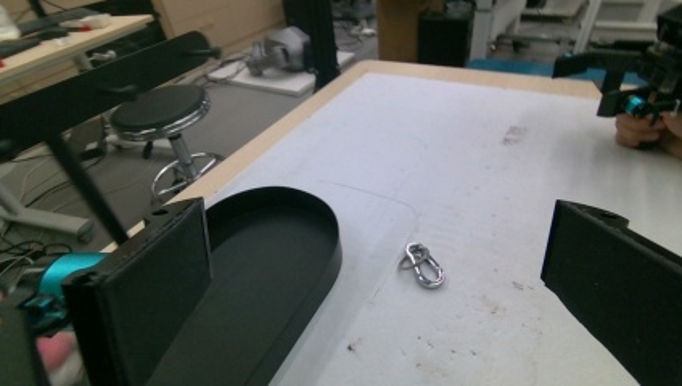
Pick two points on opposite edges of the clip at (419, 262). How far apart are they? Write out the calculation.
Real span ≈ 4.0 cm
Edges: (406, 251), (443, 282)
Apparent span = sqrt((443 - 406)^2 + (282 - 251)^2) = 48 px
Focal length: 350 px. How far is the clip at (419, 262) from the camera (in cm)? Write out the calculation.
Distance = focal length * real span / apparent span = 350 * 4.0 / 48 = 29.2 cm
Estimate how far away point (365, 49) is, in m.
2.715
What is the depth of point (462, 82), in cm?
59.2
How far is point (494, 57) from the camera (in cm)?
216.8
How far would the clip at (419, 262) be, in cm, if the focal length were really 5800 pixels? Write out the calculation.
Distance = focal length * real span / apparent span = 5800 * 4.0 / 48 = 483.3 cm
